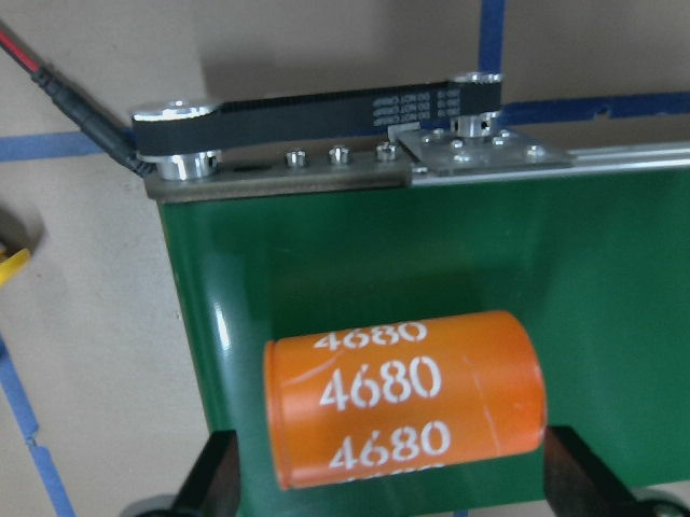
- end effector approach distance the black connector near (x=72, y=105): 1.9 inches.
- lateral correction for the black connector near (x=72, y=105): Left.
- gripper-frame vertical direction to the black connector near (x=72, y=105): Up.
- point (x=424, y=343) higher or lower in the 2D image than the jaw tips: Higher.
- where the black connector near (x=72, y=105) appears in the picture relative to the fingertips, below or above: Above.
